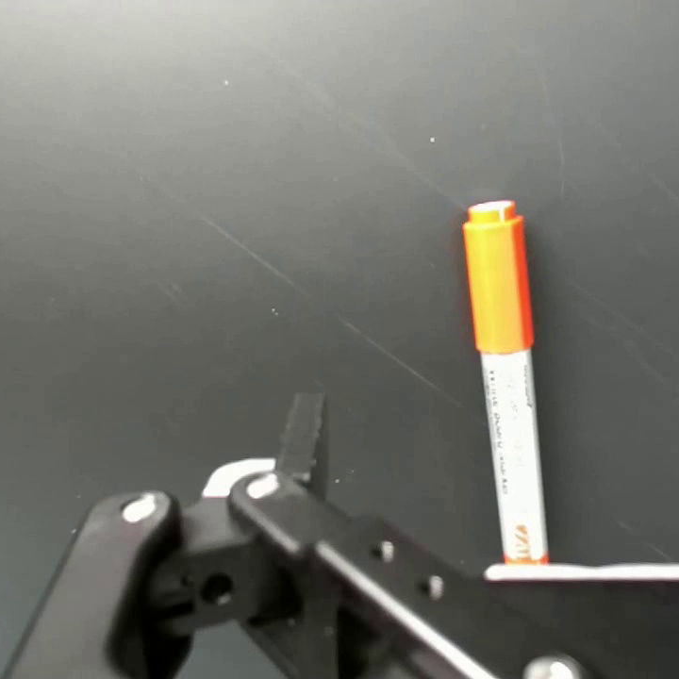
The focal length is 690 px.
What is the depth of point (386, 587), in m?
0.085
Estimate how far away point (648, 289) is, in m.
0.240
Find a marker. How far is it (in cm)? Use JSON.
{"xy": [494, 241], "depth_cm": 22.2}
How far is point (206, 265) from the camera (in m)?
0.247
